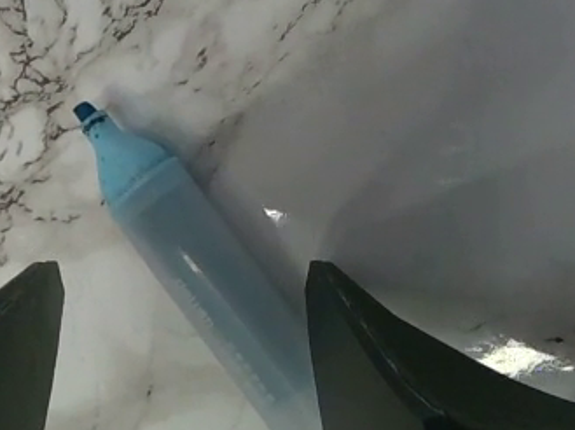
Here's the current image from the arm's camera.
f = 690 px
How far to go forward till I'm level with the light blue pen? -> around 0.4 in
